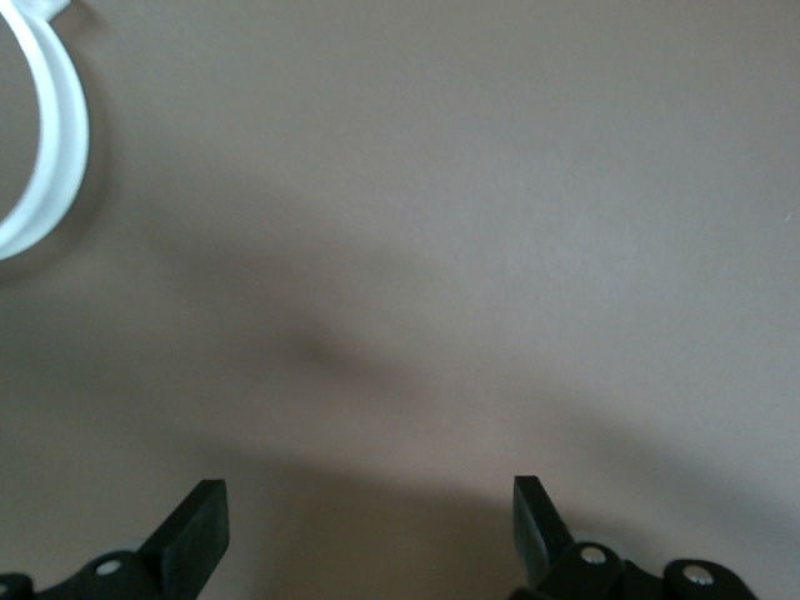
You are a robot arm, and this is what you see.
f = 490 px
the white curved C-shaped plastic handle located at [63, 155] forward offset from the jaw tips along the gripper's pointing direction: 9 centimetres
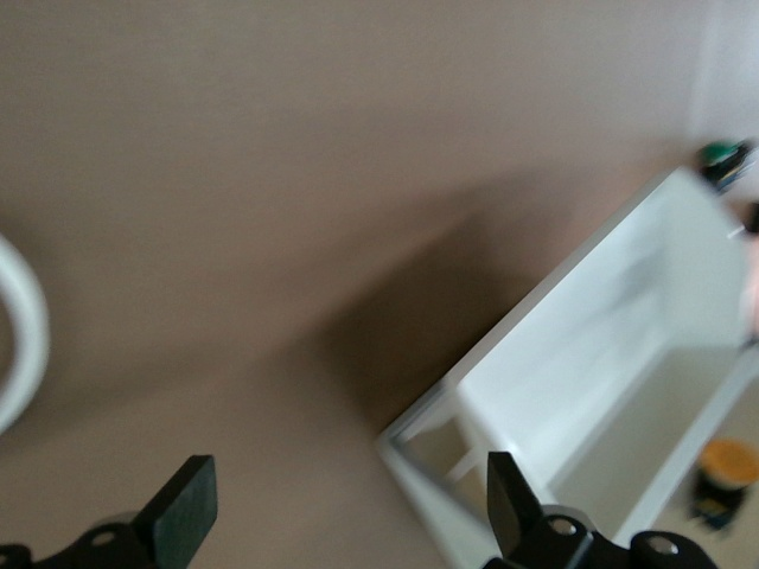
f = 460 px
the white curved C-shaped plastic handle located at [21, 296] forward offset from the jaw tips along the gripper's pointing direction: 8 centimetres
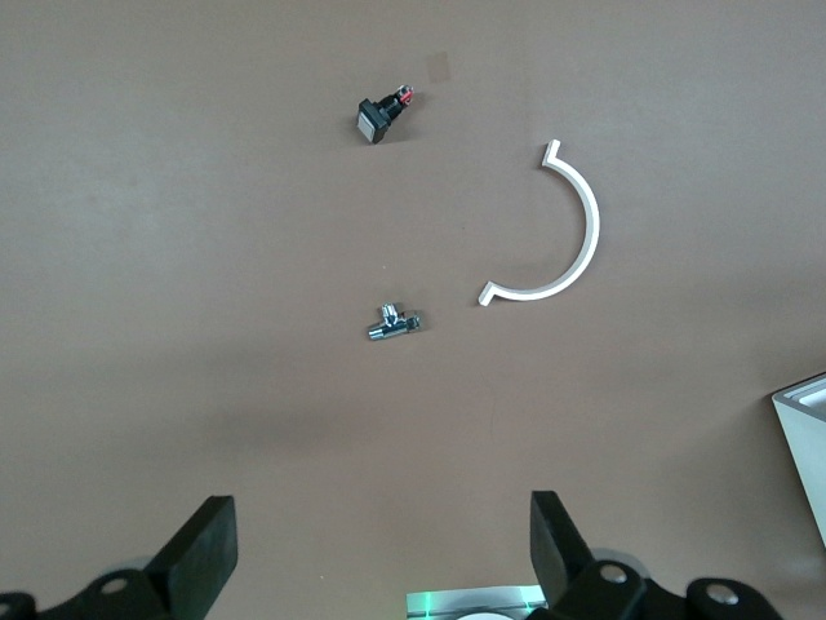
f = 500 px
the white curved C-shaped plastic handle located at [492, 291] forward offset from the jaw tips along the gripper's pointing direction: 41 centimetres
